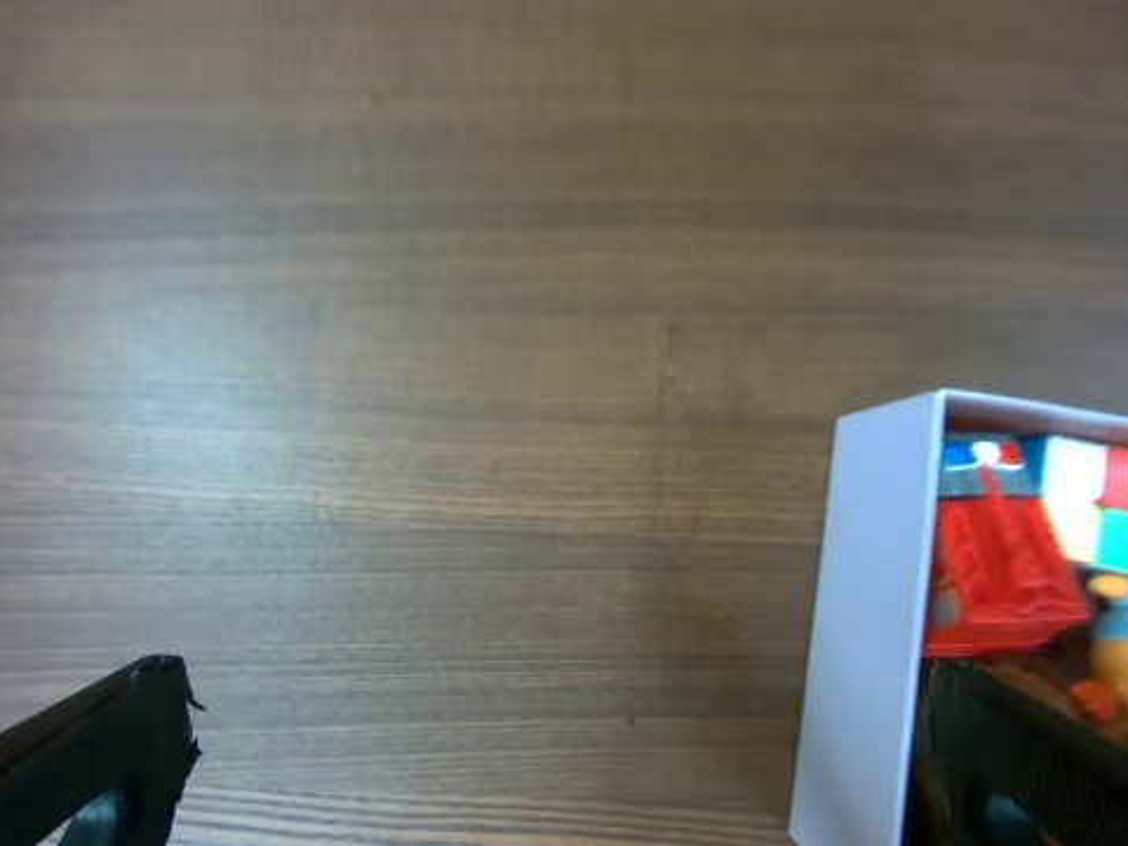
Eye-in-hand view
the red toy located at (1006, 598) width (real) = 4.6 cm.
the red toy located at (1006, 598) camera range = 26.4 cm.
